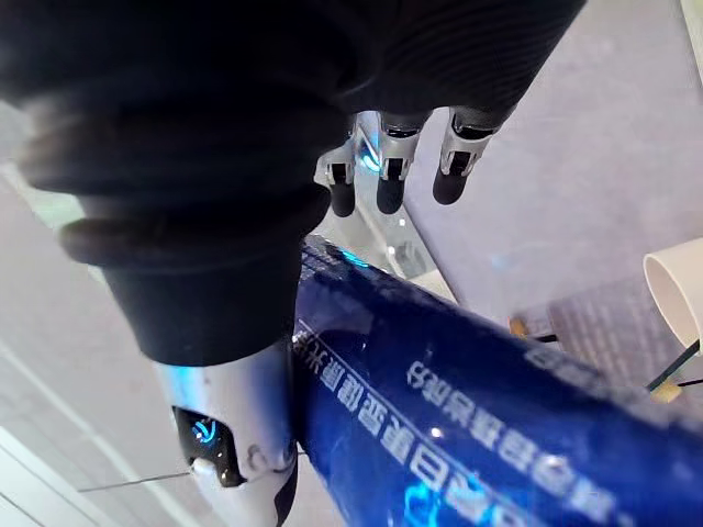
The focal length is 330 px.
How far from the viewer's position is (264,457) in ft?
0.24

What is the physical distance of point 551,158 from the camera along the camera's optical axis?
14.92 inches

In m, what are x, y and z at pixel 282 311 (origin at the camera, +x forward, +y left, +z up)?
(0.070, 0.013, -0.008)

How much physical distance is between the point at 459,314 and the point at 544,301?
486mm

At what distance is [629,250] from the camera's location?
39.7 centimetres

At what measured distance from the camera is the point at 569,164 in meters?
0.38

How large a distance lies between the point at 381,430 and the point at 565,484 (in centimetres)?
3.2

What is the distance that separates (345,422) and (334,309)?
30 mm

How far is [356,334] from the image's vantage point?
0.09 m

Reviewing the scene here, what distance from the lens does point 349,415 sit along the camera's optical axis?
75 mm

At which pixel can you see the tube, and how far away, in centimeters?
(439, 407), 6.5 centimeters

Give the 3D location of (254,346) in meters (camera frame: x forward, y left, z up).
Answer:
(0.068, 0.018, -0.015)

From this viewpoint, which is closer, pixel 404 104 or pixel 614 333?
pixel 404 104

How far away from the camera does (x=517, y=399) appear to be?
60 millimetres

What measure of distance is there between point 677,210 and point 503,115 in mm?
399

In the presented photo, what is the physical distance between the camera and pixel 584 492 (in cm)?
5.0

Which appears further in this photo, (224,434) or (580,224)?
(580,224)

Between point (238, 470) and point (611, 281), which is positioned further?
point (611, 281)
